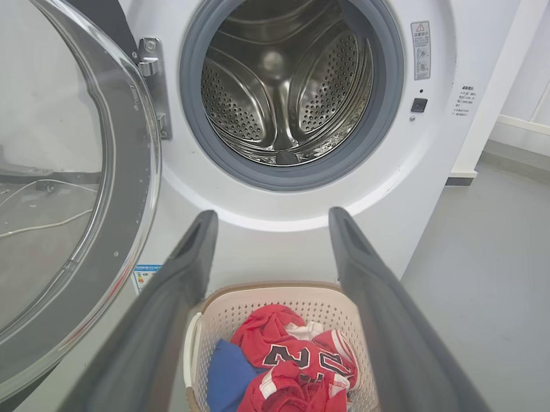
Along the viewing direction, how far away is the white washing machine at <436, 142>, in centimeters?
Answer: 46.2 cm
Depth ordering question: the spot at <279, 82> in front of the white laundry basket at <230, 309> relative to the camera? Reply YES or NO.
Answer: NO
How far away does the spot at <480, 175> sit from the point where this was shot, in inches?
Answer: 53.1 in
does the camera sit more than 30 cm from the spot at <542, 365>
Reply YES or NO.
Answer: YES
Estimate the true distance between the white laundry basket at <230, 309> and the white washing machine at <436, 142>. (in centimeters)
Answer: 47.9 cm
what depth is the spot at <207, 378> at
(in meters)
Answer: 0.486 m
